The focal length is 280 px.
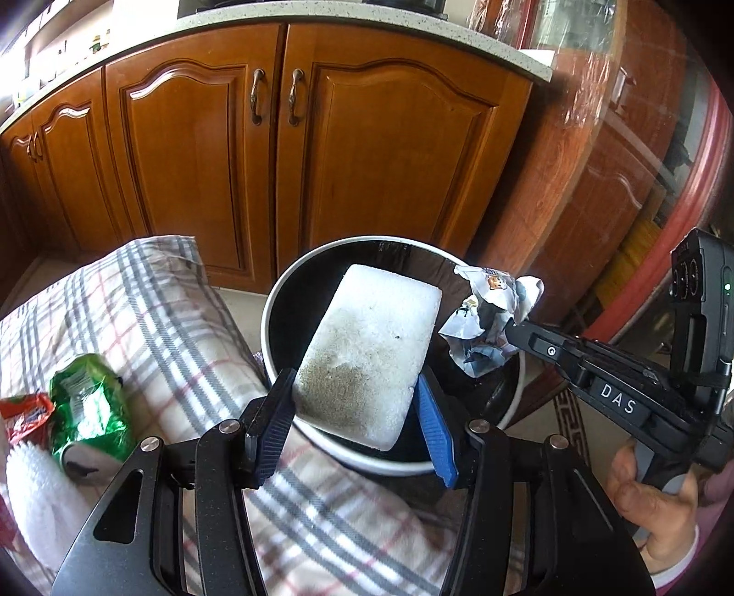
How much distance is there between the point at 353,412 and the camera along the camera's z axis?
0.333 feet

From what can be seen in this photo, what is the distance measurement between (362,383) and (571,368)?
10.8cm

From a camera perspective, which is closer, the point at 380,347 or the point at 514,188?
the point at 380,347

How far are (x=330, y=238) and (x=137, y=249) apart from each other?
0.451 metres

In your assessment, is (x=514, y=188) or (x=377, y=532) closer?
(x=377, y=532)

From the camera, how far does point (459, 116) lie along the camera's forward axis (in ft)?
1.331

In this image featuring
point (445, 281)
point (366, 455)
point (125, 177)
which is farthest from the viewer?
point (125, 177)

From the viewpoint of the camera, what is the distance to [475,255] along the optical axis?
722 mm

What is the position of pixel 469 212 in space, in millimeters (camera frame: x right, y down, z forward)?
(248, -191, 550)

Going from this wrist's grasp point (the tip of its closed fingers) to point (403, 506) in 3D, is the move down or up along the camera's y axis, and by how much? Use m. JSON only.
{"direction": "down", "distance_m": 0.090}

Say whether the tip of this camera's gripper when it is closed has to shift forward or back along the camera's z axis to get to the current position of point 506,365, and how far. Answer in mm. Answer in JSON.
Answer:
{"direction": "forward", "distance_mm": 71}

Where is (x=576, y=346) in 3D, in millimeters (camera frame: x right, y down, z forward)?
(121, 25, 117)

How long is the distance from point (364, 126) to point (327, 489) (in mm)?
524

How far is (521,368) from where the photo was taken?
18.3cm

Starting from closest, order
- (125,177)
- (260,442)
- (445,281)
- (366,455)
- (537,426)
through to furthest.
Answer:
(260,442)
(366,455)
(445,281)
(125,177)
(537,426)

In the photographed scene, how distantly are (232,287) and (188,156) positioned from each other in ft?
1.329

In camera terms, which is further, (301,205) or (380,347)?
(301,205)

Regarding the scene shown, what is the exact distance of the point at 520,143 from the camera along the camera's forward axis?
19.59 inches

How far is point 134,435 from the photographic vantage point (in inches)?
5.11

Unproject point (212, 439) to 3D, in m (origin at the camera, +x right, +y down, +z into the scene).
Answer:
(-0.039, 0.038, 0.064)

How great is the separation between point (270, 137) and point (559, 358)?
1.794 feet

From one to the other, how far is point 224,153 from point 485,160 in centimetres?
52.2

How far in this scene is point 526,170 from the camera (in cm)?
48.9

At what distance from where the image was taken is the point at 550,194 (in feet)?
1.365

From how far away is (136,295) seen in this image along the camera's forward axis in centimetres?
18.9

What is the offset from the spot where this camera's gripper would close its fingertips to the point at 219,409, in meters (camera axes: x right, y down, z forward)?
(-0.080, 0.030, 0.017)

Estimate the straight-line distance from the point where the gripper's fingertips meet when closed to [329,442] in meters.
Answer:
0.044
